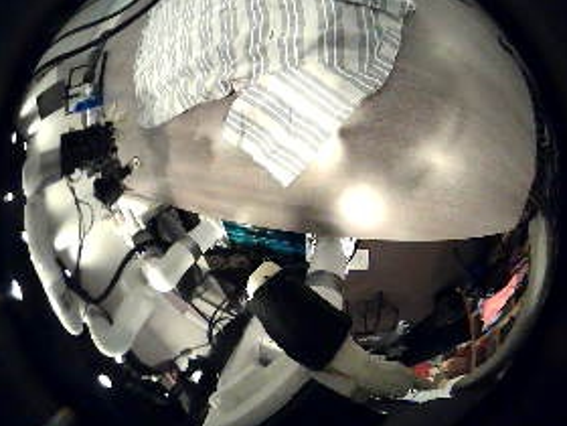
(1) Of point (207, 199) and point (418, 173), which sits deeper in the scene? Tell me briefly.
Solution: Point (207, 199), it's more distant.
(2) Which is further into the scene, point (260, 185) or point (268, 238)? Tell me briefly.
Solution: My answer is point (268, 238).
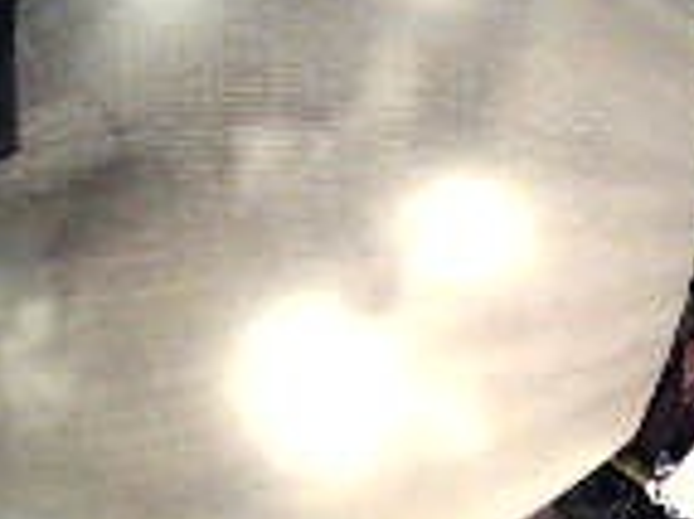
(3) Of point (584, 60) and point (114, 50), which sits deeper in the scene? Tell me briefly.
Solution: Point (584, 60), it's more distant.
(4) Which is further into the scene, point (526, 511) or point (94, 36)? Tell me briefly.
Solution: My answer is point (526, 511).
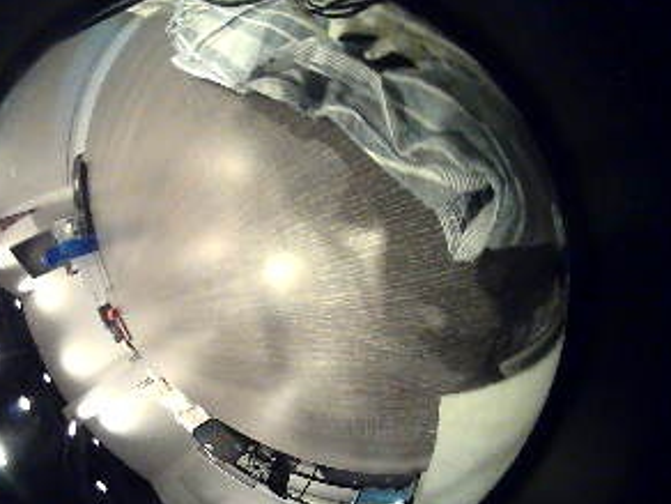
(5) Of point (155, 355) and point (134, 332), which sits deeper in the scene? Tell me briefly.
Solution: Point (134, 332), it's more distant.
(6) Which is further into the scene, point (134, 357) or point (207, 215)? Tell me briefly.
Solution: My answer is point (134, 357).
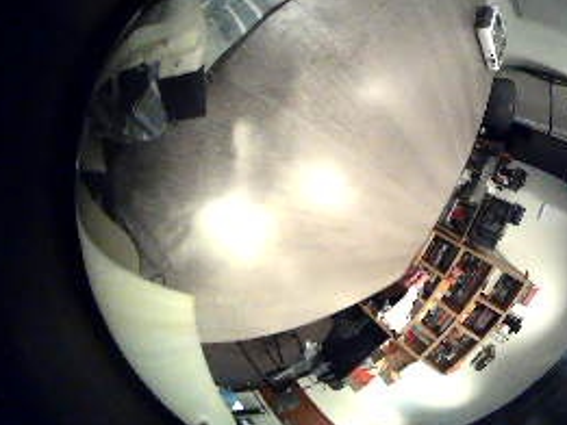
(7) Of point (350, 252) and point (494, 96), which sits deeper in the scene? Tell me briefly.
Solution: Point (494, 96), it's more distant.
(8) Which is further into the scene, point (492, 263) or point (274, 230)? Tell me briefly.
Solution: My answer is point (492, 263).
